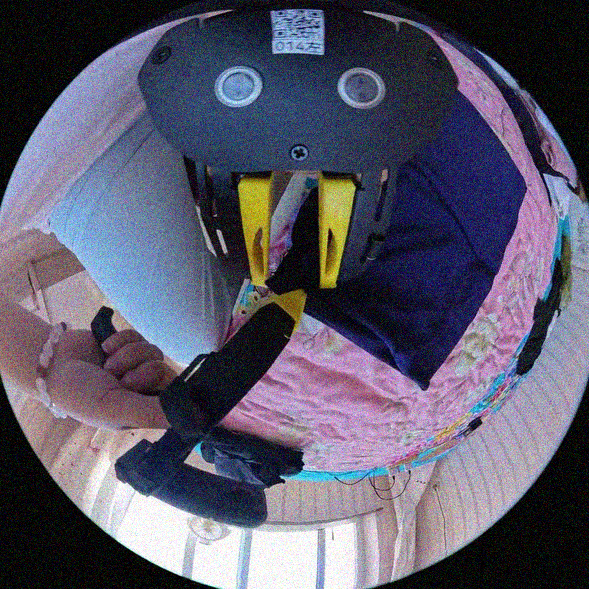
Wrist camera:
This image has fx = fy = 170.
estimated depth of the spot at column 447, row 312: 20.4 cm.
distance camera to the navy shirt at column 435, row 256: 17.9 cm.
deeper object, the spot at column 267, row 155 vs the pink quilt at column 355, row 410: The pink quilt at column 355, row 410.
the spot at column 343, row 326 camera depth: 18.9 cm.
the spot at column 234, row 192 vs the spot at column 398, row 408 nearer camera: The spot at column 234, row 192.
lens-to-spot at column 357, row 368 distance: 24.3 cm.
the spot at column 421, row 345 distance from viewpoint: 21.7 cm.
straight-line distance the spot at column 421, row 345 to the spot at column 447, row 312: 6.8 cm.
